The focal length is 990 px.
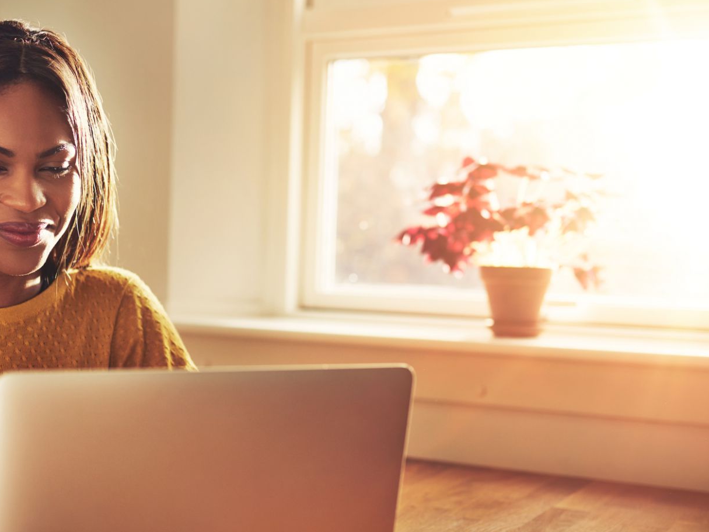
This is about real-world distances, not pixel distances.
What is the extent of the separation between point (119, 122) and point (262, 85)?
0.33 meters

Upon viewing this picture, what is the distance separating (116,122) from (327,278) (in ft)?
1.90

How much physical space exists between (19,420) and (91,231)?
74 cm

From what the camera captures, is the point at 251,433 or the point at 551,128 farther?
the point at 551,128

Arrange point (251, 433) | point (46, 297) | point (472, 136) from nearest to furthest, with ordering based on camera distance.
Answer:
point (251, 433) → point (46, 297) → point (472, 136)

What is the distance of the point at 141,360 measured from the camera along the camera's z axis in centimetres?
137

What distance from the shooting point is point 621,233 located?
1979 millimetres

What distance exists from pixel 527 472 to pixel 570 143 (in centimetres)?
69

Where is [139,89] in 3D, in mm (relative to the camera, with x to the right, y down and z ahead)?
(-471, -387, 2161)

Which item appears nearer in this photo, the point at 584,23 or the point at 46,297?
the point at 46,297

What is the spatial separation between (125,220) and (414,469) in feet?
2.98

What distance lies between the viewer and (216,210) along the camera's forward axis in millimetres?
2185

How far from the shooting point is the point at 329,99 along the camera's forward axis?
220 centimetres

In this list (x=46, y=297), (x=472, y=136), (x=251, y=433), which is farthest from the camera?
(x=472, y=136)

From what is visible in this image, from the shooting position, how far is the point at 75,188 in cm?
121

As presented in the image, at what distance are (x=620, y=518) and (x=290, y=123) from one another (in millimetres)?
1149

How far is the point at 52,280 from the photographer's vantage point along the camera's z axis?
4.26 ft

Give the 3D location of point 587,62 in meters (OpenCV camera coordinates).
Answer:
(0.45, -0.40, 2.01)

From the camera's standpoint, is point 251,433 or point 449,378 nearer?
point 251,433

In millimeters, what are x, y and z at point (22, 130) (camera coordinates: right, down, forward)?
(-388, -159, 1142)

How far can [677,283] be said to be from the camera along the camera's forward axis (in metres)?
1.94

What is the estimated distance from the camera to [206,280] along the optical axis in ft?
7.18

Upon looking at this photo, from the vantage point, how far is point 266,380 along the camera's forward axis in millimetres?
697
